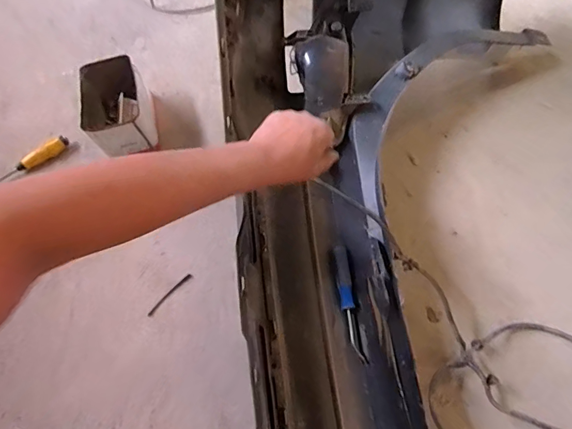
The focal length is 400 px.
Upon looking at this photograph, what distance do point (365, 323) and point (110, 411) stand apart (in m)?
0.413

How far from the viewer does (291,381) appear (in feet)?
1.908

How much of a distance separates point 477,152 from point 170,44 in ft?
2.461

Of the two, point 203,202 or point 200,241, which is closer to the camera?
point 203,202

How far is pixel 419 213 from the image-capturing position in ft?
2.322

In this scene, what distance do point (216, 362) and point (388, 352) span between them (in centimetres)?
27.3

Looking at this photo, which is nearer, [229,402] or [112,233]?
[112,233]

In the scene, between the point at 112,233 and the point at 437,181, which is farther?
the point at 437,181

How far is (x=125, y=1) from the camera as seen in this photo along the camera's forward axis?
3.502 ft

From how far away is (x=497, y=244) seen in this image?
66.6cm

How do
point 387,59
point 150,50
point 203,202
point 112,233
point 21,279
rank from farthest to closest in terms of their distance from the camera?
point 150,50 → point 387,59 → point 203,202 → point 112,233 → point 21,279

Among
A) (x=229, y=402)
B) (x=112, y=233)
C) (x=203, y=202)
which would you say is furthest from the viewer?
(x=229, y=402)

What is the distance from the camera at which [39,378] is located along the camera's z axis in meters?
0.664

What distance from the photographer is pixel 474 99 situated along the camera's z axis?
787mm

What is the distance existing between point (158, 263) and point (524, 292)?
62.9cm

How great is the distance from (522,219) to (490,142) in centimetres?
16.5

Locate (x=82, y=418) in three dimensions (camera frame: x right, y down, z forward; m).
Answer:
(-0.307, 0.309, 0.621)

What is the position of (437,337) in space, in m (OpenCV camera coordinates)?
(0.238, 0.193, 0.608)

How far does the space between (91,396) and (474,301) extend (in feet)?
2.044

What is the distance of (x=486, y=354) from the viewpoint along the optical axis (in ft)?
1.949

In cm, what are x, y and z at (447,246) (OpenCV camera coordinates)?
(28.4, 5.6, 68.0)

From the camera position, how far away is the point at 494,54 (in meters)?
0.818

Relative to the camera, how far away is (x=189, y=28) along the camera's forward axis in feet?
3.245
